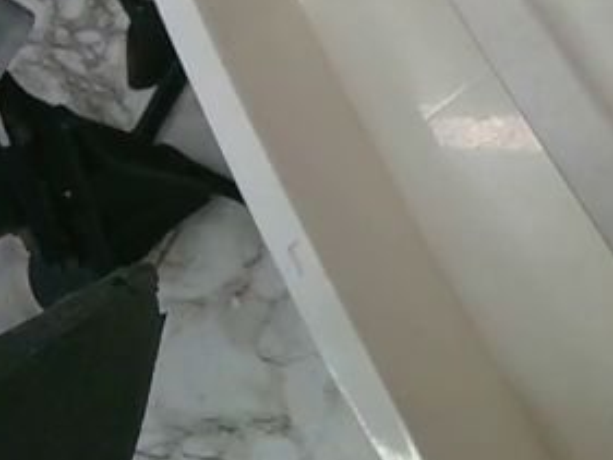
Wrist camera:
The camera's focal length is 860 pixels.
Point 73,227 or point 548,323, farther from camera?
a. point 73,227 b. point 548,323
a

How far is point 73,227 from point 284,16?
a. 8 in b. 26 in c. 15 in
a

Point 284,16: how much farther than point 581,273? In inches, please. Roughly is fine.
2 in

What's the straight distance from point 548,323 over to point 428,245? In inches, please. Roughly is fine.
2 in

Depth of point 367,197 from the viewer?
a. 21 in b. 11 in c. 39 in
b

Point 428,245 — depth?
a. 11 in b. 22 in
a

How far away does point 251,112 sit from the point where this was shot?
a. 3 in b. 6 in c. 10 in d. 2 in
c

